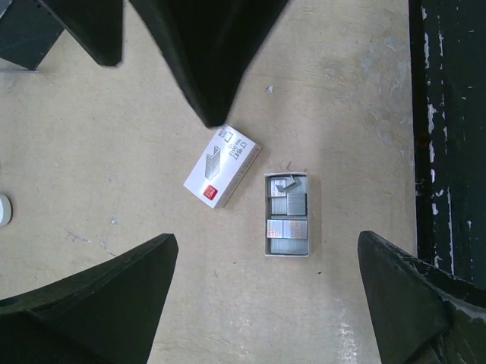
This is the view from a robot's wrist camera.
Looking at the picture, what's the actual width of the white box (metres)? Leave out the unit. 0.033
What's the z-distance of the small tray from the camera (metres)? Leave out the unit. 0.212
Please, the length of the white box (metres)? Leave out the unit. 0.054
Checking: how far is the white box from my camera right now (metres)? Leave out the unit. 0.225
